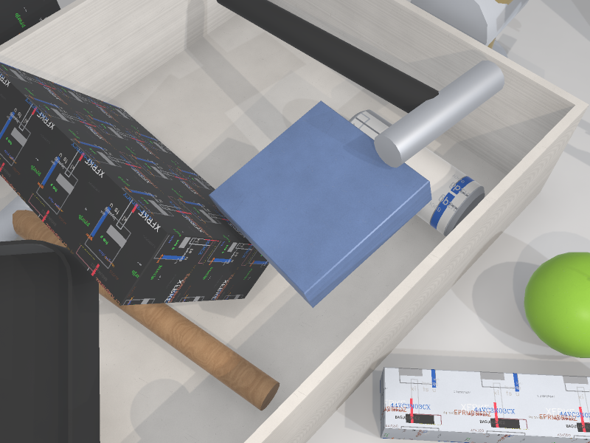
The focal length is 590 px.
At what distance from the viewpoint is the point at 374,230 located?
0.40m

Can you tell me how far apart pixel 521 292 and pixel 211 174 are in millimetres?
302

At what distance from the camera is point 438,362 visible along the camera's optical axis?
476 mm

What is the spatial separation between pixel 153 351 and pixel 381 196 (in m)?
0.23

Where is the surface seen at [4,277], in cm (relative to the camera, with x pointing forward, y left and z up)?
(45.7, 22.4, -4.3)

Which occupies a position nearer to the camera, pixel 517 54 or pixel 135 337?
pixel 135 337

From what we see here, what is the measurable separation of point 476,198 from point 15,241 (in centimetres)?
35.9

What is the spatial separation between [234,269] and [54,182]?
0.14 meters

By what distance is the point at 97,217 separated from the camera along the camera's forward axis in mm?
384

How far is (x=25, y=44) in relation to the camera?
1.714ft

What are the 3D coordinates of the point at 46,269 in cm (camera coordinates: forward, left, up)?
(45.7, 19.2, -3.7)

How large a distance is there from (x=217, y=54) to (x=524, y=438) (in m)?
0.49

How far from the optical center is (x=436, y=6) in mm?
518

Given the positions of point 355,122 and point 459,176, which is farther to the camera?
point 355,122

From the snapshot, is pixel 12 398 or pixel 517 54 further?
pixel 517 54

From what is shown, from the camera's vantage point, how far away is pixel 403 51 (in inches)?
21.93

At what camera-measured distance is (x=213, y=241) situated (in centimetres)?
40.6

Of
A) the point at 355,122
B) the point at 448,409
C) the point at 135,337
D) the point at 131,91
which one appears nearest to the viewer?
the point at 448,409

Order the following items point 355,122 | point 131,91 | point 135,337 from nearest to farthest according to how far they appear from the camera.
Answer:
1. point 135,337
2. point 355,122
3. point 131,91

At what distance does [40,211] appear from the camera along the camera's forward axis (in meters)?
0.41

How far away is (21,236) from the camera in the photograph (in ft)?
1.75

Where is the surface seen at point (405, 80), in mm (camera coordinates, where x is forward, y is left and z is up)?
(445, -83, 106)

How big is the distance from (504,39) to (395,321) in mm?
403
